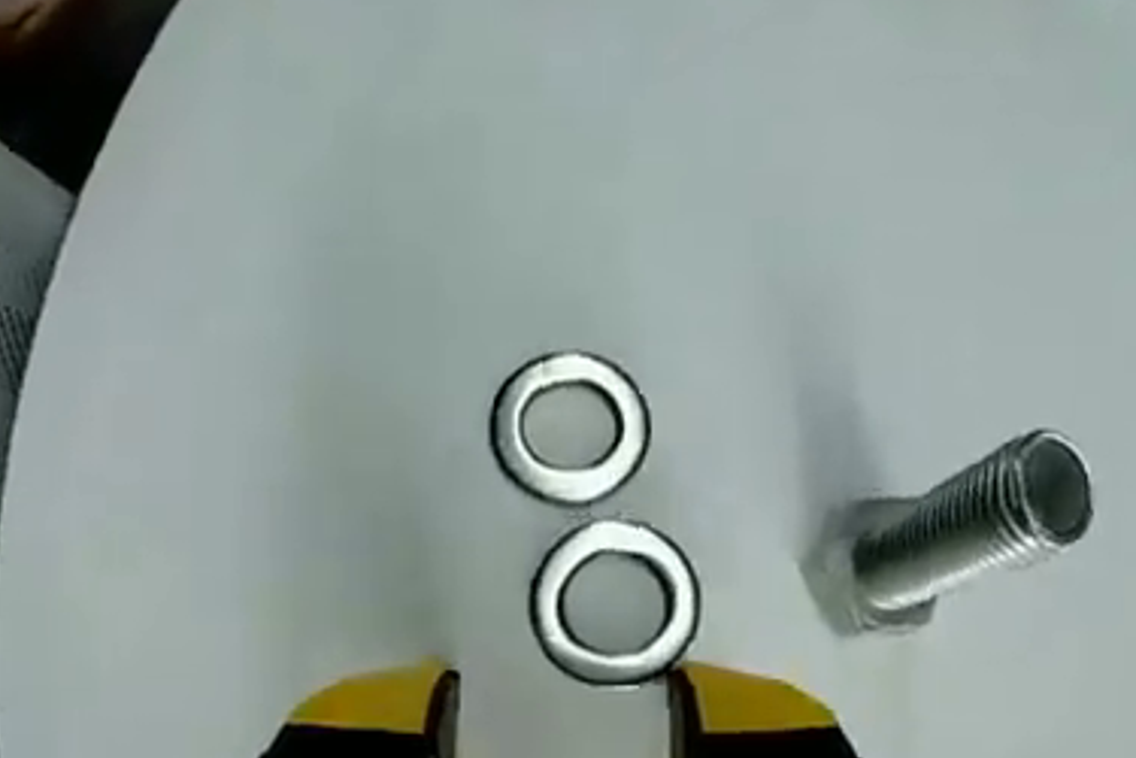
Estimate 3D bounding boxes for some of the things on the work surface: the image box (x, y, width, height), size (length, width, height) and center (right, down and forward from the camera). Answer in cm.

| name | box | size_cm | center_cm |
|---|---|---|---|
| silver metal bolt | [809, 431, 285, 197] | [2.5, 2.3, 6.8] | [6.7, 3.1, 10.2] |

